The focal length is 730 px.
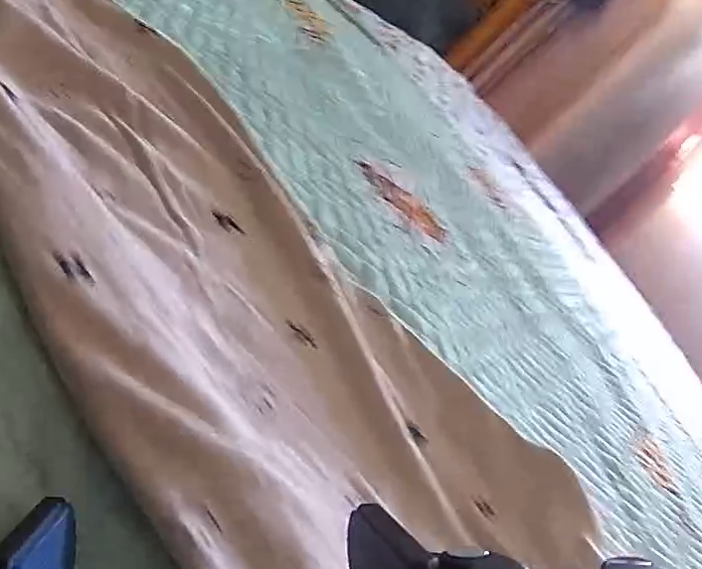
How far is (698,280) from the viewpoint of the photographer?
95.90 inches

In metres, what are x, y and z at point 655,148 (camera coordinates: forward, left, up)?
(2.425, -1.061, 0.474)

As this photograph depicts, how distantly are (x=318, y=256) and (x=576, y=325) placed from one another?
52.7 centimetres

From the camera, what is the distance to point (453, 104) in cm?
137.7

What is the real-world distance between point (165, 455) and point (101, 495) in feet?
0.06

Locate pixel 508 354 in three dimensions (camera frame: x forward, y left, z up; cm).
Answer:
(49.6, -10.6, -4.5)

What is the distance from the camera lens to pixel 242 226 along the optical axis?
0.30 meters

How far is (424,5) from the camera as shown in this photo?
2.46 meters

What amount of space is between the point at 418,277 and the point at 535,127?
223.2cm

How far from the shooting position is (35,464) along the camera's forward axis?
0.497 ft

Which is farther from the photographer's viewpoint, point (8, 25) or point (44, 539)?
point (8, 25)

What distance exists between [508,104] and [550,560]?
242.9cm

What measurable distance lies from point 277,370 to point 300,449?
36mm

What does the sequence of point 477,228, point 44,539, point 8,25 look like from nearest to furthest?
point 44,539
point 8,25
point 477,228

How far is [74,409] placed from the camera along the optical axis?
17.0cm

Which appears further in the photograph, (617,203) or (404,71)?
(617,203)

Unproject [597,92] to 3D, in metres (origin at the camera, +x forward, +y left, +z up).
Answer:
(2.461, -0.866, 0.663)

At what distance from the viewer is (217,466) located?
0.18 metres

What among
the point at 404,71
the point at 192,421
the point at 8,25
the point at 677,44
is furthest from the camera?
the point at 677,44

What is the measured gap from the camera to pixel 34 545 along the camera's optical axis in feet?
0.33

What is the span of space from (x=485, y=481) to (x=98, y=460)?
185 mm

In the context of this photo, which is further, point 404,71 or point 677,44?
point 677,44

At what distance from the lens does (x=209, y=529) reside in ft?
0.55
